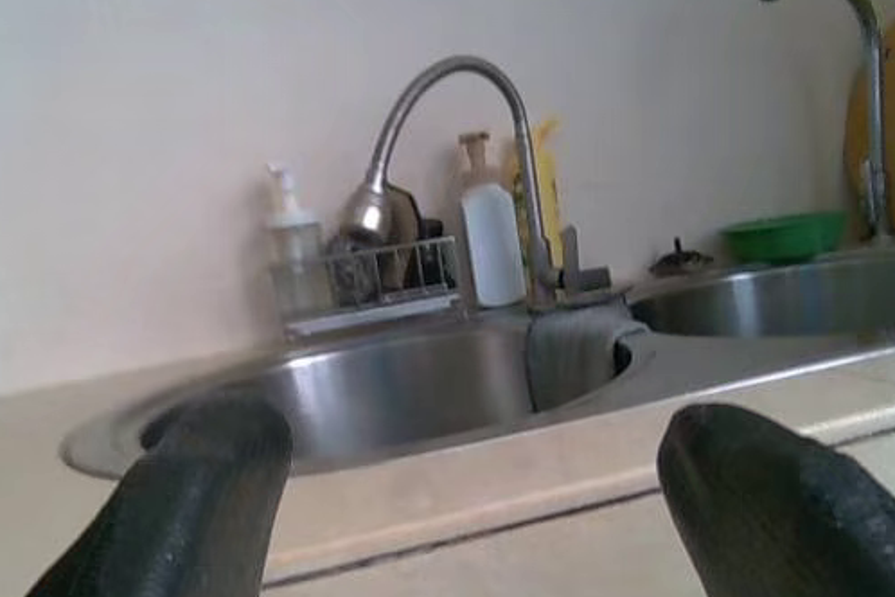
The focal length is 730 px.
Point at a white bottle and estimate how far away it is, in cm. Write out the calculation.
Pixel: (487, 205)
Endpoints: (483, 184), (503, 305)
Apparent span = √((503 − 483)² + (305 − 184)²) = 123 px
Physical span ≈ 13.7 cm
Distance from the camera = focal length × physical span / apparent span = 730 × 13.7 / 123 = 81.3 cm
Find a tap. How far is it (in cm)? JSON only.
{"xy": [876, 178], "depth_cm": 87.2}
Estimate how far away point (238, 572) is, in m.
0.08
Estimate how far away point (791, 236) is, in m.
0.84
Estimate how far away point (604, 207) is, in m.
0.91
